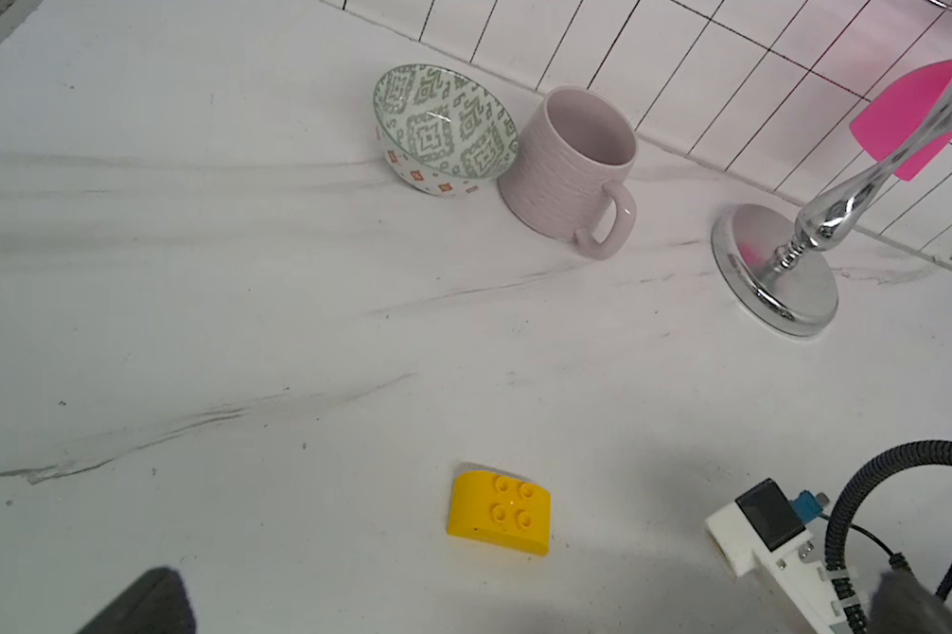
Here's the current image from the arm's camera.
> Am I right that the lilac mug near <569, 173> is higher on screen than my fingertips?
Yes.
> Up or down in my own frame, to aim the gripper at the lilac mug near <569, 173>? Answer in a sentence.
In the tool frame, pointing straight at the lilac mug near <569, 173> requires the gripper to move down.
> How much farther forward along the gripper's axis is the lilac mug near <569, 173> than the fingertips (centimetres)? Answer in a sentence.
Along the gripper's pointing direction, the lilac mug near <569, 173> lies ahead of the fingertips by 40.2 centimetres.
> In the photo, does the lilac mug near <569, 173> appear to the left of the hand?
no
